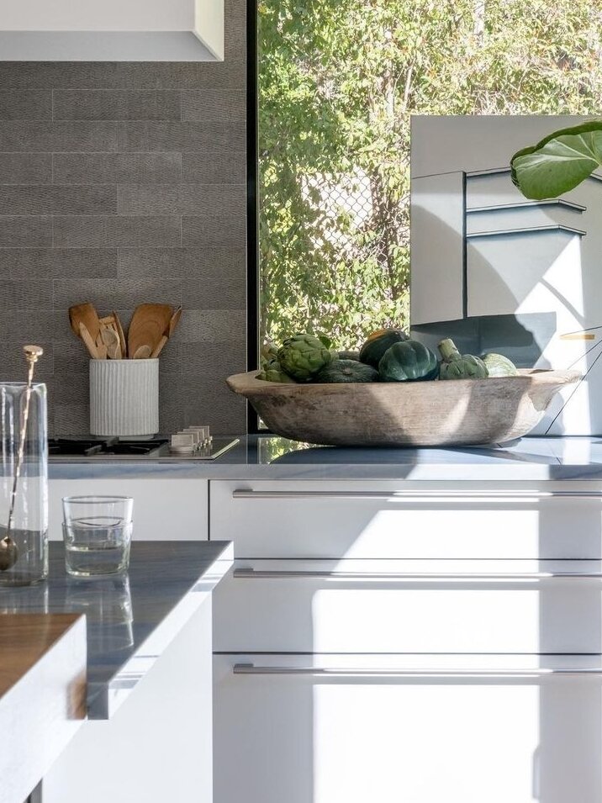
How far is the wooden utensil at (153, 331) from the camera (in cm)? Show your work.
Opposite edges: (153, 303), (153, 358)
Real size ~ 15.2 cm
Size in the image = 358 - 303 = 55 px
Focal length ~ 1080 px
Depth = focal length * real size / size in the image = 1080 * 15.2 / 55 = 298.5 cm
